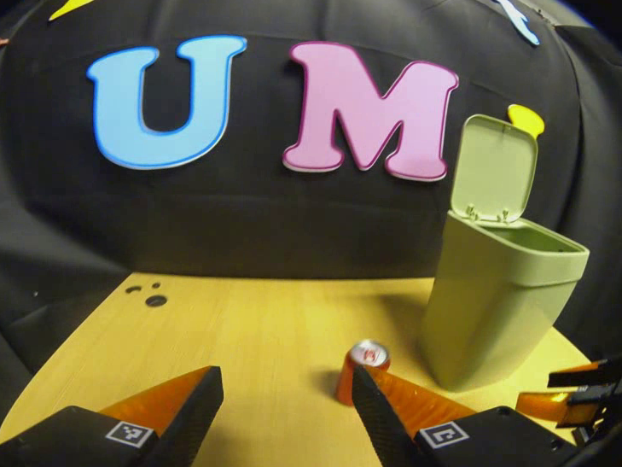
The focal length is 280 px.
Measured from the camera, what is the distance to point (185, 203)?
549mm

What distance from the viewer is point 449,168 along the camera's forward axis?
549 mm

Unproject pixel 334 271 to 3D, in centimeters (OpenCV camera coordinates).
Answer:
(6.1, 10.9, 68.3)

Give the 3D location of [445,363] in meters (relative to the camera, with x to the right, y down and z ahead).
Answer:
(0.232, 0.237, 0.368)

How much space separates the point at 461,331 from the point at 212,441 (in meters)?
0.40

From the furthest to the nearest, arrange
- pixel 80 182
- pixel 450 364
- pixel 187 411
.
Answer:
pixel 80 182, pixel 450 364, pixel 187 411

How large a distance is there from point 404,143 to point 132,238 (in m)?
0.68

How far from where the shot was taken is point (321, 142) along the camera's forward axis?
0.51 meters

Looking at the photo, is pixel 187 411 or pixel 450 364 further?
pixel 450 364

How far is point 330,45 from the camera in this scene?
0.42 meters

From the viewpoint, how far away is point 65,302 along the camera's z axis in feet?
1.68

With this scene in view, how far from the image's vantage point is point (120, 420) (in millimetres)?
58

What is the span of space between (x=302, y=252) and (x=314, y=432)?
44.6cm

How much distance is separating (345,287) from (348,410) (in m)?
0.40

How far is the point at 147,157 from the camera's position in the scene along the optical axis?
0.47 metres

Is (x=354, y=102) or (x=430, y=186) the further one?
(x=430, y=186)

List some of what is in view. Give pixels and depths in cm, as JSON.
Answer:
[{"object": "bin", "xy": [493, 306], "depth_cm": 28.3}]

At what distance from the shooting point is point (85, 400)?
0.24 metres
